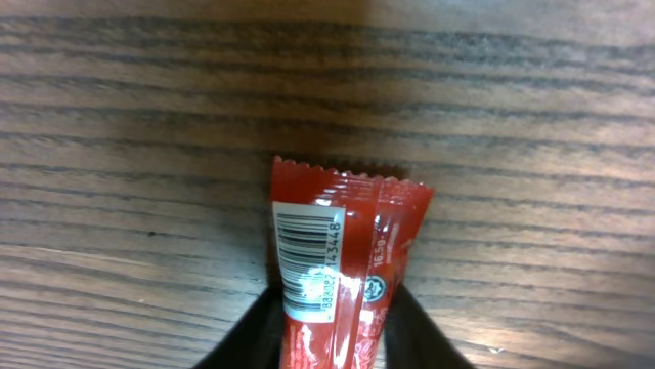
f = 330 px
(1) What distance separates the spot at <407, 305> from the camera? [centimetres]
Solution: 8 centimetres
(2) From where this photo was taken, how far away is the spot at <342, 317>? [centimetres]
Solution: 8 centimetres
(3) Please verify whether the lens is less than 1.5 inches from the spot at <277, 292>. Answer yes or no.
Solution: No
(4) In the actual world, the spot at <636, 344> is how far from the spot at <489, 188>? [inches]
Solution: 3 inches
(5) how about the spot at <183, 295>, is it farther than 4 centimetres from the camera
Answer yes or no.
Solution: Yes
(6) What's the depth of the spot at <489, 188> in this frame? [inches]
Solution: 3 inches
